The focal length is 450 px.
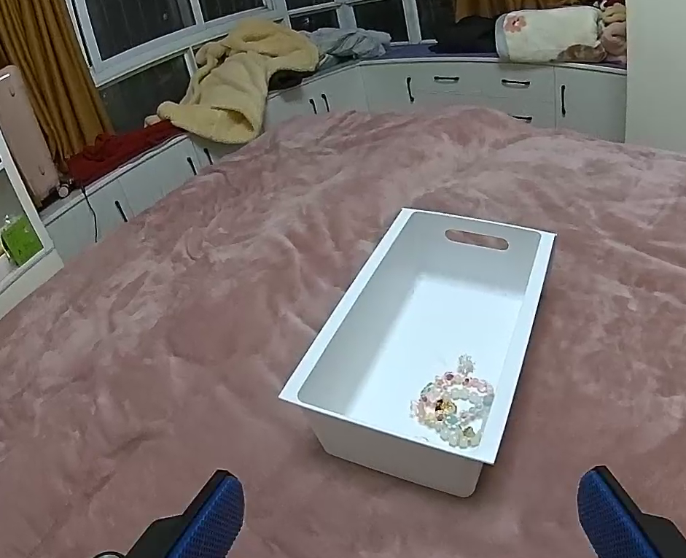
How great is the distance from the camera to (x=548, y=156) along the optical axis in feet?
2.712

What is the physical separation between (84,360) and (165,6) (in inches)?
83.19

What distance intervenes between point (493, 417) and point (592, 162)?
701 millimetres

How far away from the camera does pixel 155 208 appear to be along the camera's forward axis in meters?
1.167

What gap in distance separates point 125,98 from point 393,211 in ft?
6.387

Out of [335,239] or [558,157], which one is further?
[558,157]

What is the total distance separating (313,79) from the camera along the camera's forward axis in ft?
6.762

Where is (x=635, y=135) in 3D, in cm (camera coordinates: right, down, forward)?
(92.1, -51.5, 118.9)

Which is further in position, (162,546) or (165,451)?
(165,451)

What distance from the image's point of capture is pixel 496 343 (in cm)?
47.7

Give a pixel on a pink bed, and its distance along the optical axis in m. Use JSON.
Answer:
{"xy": [183, 324], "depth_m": 0.611}

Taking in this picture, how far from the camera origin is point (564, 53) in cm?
146.8

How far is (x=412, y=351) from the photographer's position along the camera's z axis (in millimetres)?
496

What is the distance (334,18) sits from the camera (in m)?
2.772

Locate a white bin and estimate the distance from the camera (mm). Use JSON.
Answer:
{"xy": [402, 351], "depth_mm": 499}

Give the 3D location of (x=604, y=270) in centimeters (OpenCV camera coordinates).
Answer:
(34.4, -2.2, 52.5)

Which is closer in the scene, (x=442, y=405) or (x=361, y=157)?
(x=442, y=405)

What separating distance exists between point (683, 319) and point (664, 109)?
1062 millimetres

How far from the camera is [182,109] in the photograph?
1696 mm
